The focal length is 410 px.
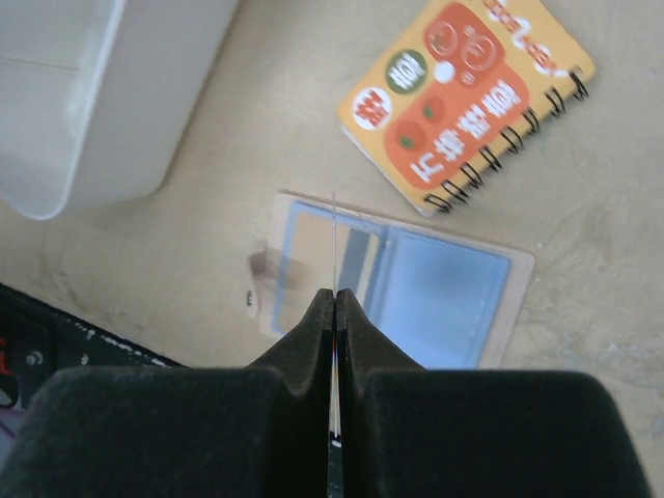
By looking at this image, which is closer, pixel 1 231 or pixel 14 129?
pixel 14 129

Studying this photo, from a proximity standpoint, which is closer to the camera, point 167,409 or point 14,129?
point 167,409

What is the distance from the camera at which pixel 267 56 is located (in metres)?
0.242

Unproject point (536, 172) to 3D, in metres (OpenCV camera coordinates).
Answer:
(0.103, -0.043, 0.211)

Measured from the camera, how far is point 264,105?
0.251 m

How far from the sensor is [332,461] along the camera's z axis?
0.090 m

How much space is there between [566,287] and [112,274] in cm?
33.2

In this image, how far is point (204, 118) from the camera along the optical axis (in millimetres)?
267

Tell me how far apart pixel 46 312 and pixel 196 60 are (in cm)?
28.3

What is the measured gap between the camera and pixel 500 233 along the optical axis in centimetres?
22.6

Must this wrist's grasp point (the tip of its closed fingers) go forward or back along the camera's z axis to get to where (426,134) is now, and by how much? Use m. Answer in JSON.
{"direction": "forward", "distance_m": 0.064}

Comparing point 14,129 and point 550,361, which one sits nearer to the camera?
point 550,361

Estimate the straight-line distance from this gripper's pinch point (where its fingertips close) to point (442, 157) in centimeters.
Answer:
10.8

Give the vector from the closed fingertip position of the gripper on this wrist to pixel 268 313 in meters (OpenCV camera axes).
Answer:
(-0.049, 0.027, 0.142)

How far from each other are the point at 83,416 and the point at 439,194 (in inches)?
8.15

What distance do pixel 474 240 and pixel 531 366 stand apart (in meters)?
0.084

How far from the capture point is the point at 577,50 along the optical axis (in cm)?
18.2

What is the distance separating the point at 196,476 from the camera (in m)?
0.029

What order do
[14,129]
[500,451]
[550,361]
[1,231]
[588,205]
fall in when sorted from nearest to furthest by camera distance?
[500,451]
[588,205]
[550,361]
[14,129]
[1,231]

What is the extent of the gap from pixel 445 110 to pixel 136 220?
238 mm

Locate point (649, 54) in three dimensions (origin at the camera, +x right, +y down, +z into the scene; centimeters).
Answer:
(14.2, -9.1, 18.4)

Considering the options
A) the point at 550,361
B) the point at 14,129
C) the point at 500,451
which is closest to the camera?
the point at 500,451

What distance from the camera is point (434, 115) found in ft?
0.689

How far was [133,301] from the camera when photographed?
33.4 centimetres

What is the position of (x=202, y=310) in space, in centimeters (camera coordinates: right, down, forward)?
(-10.4, 4.3, 31.2)

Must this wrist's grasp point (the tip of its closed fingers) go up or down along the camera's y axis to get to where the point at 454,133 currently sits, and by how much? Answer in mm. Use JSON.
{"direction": "up", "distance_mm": 78}

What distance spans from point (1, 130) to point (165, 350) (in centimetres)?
19.1
